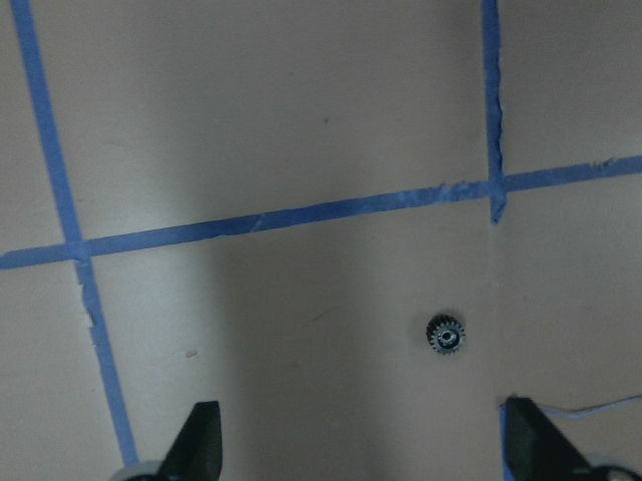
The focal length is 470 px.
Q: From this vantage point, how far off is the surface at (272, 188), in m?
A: Somewhere near 0.264 m.
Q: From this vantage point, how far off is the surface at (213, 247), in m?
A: Somewhere near 0.270 m.
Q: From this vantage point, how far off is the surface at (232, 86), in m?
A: Somewhere near 0.252 m.
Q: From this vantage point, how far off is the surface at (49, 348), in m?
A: Somewhere near 0.280 m.
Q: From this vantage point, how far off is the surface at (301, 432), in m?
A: Somewhere near 0.298 m.
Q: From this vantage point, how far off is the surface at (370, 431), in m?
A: Somewhere near 0.300 m.
